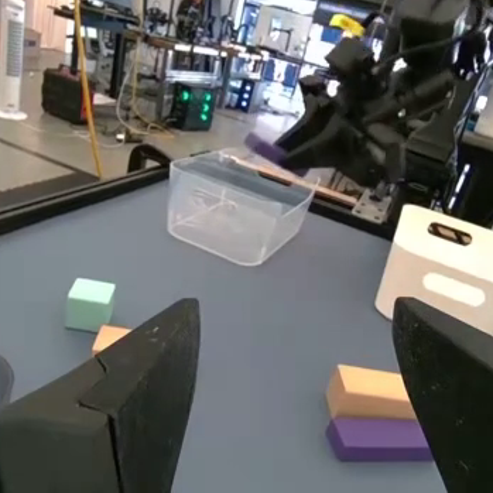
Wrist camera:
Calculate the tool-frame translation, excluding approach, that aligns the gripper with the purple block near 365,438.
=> 6.2 cm right / 16.6 cm down
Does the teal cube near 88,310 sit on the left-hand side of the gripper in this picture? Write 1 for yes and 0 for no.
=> 1
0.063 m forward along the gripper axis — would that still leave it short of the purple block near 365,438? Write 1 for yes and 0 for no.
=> 1
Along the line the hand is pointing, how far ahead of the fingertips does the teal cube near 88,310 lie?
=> 20.8 cm
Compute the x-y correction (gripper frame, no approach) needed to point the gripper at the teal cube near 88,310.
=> 13.5 cm left / 10.9 cm down
